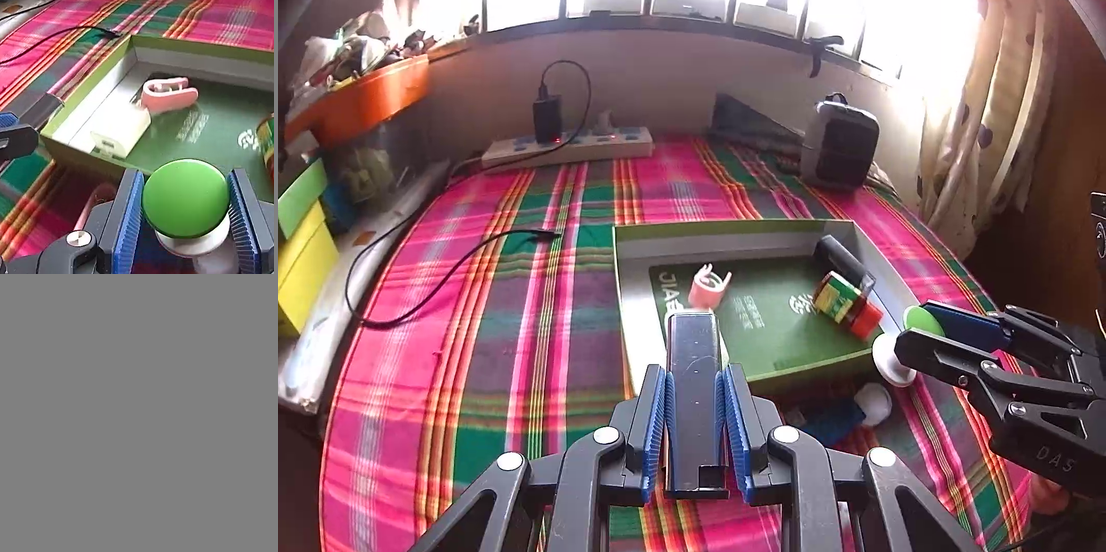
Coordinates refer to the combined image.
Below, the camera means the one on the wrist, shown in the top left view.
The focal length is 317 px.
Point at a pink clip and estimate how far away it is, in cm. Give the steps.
Location: (168, 91)
Edges: (140, 100), (196, 88)
Size in pixels = sqrt((196 - 140)**2 + (100 - 88)**2) = 57 px
True size ~ 4.7 cm
Depth = focal length * true size / size in pixels = 317 * 4.7 / 57 = 26.1 cm
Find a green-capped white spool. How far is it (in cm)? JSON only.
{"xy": [187, 203], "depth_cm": 11.2}
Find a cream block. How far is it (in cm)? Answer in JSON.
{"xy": [120, 134], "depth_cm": 23.0}
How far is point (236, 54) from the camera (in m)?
0.28
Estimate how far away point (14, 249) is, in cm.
18.7
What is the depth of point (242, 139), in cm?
23.9
